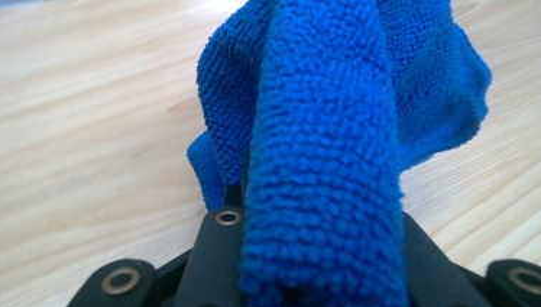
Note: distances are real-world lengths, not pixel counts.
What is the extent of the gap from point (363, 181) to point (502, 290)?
0.035 metres

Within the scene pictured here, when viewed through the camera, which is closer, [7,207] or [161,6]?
[7,207]

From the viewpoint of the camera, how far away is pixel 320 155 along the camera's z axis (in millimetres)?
64

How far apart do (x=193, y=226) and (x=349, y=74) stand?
0.135 meters

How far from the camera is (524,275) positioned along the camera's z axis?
0.222ft

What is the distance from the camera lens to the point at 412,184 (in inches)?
7.99

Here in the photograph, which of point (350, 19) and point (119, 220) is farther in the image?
point (119, 220)

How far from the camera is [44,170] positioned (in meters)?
0.187

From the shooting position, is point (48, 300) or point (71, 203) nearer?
point (48, 300)

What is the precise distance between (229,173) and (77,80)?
0.595ft

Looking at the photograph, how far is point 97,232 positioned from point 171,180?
49 mm

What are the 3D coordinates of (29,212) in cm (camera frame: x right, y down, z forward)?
(-13.7, 3.3, 17.2)

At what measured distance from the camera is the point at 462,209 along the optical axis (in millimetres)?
196

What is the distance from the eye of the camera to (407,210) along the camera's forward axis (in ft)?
0.631

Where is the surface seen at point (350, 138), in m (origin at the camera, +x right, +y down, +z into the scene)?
(0.016, -0.003, 0.065)

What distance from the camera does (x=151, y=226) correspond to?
17.4cm

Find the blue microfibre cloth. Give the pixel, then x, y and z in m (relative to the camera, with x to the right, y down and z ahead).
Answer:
(327, 157), at (0.011, 0.001, 0.064)

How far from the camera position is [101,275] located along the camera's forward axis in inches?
2.60
